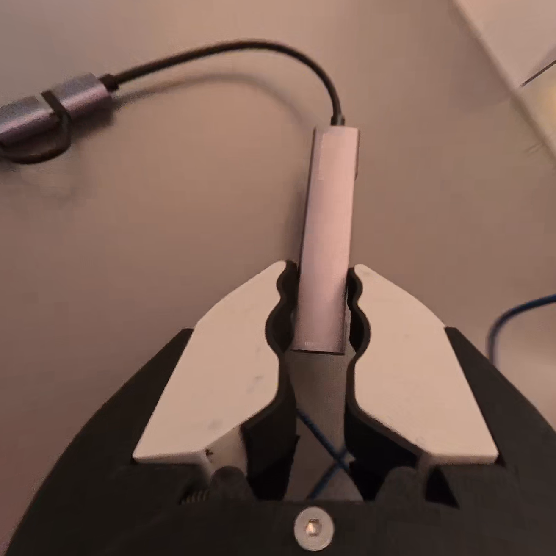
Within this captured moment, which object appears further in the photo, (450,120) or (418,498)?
(450,120)

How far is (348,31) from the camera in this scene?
0.685ft

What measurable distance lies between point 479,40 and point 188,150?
0.745 feet

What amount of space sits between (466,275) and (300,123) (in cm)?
14.0

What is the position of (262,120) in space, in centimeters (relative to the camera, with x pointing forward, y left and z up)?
(18.9, 0.6, 8.4)

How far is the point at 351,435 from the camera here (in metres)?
0.07

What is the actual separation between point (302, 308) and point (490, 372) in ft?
0.23

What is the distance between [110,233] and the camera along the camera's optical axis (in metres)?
0.16

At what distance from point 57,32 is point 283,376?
0.19 m

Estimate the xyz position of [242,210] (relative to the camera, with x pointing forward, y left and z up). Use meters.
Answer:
(0.180, 0.016, 0.034)

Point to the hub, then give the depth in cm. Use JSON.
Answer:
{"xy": [329, 219], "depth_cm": 14.4}

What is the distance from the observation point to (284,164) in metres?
0.19

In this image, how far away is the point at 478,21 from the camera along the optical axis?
22.9 centimetres

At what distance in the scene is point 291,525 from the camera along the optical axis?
49 mm

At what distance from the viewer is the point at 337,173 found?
0.15m

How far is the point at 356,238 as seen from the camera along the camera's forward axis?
0.19 m
